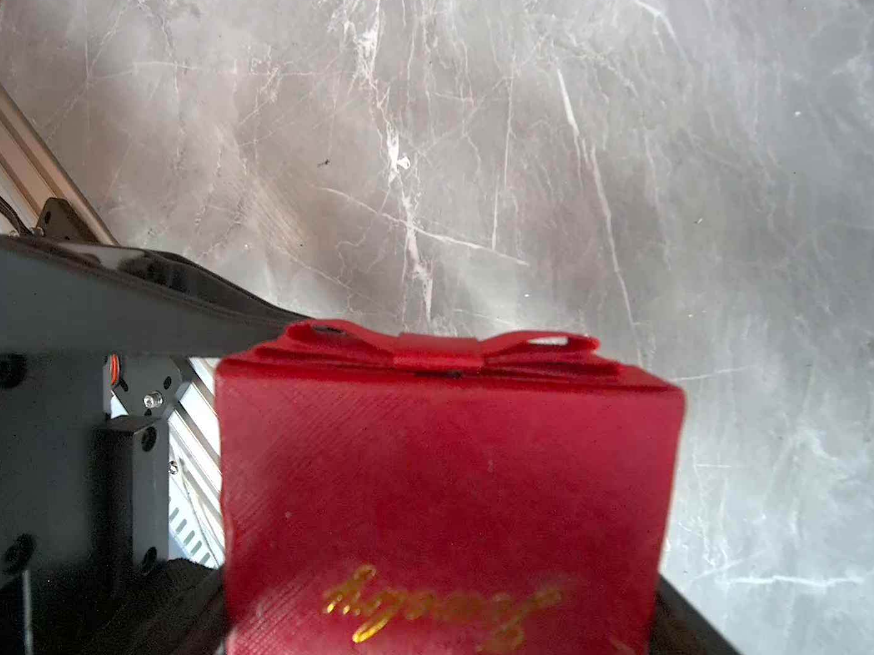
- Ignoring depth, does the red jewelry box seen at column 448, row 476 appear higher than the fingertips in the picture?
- Yes.
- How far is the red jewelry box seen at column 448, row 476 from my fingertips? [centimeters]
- Approx. 3.5 centimeters.
